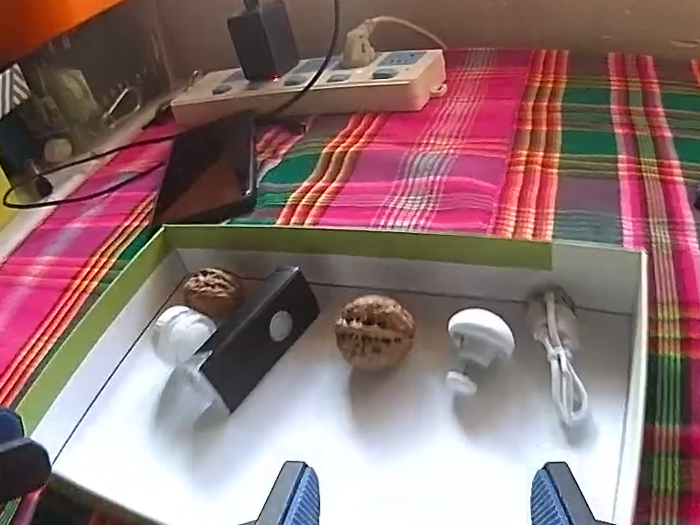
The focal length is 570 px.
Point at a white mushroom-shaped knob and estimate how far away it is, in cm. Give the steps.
Location: (482, 337)
Opposite edges: (455, 351), (511, 353)
Apparent size = √((511 − 455)² + (353 − 351)²) = 56 px
True size ≈ 2.1 cm
Depth = focal length × true size ÷ apparent size = 570 × 2.1 ÷ 56 = 21.4 cm
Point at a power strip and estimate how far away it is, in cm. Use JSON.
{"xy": [401, 80], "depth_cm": 39.6}
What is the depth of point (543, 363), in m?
0.220
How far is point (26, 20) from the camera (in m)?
0.390
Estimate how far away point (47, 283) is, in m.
0.338
